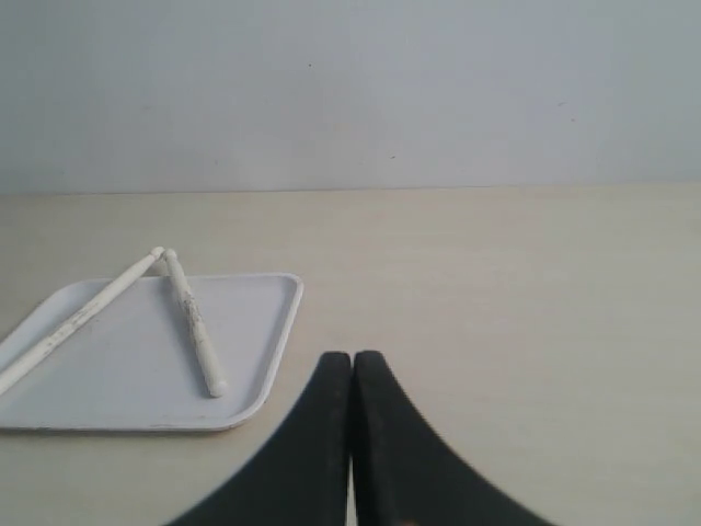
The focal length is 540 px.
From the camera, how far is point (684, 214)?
565 mm

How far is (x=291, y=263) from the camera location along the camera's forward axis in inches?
22.36

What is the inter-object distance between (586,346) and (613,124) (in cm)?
31.4

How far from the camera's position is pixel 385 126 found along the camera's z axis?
0.660 meters

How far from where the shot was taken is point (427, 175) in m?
0.687

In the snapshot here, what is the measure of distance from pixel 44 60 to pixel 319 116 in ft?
1.204

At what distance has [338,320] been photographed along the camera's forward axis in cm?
47.2

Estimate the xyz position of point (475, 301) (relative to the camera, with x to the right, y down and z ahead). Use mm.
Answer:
(111, 52, 474)

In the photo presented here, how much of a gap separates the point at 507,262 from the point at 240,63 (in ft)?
1.281

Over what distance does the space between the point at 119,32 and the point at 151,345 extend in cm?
40.8

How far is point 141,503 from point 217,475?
47 millimetres

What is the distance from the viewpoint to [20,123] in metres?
0.764

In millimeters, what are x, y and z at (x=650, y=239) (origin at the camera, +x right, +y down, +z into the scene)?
(292, -3, 529)

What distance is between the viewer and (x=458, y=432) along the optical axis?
353mm

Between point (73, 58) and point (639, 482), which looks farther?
point (73, 58)

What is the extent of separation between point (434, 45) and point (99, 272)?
0.446m

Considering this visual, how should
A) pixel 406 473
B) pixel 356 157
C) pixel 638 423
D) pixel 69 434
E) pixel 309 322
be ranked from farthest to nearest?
pixel 356 157 → pixel 309 322 → pixel 69 434 → pixel 638 423 → pixel 406 473

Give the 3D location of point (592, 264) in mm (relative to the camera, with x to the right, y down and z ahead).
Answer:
(225, 21, 503)

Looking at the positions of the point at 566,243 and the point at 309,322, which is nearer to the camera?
the point at 309,322

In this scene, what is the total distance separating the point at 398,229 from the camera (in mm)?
609

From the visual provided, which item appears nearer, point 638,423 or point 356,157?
point 638,423

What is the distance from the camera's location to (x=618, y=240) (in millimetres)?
533

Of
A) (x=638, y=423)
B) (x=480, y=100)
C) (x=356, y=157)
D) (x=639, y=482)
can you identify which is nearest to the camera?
(x=639, y=482)
